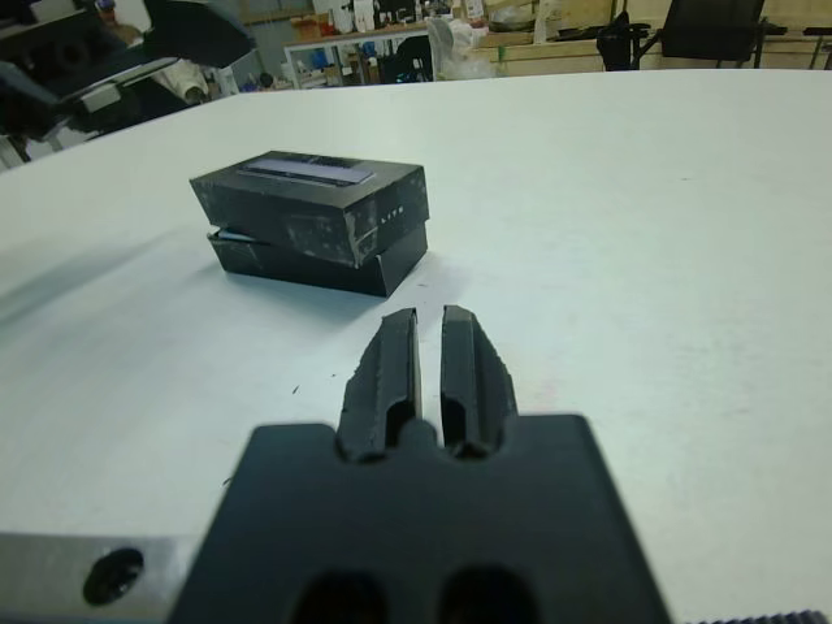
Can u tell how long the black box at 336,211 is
4.6 inches
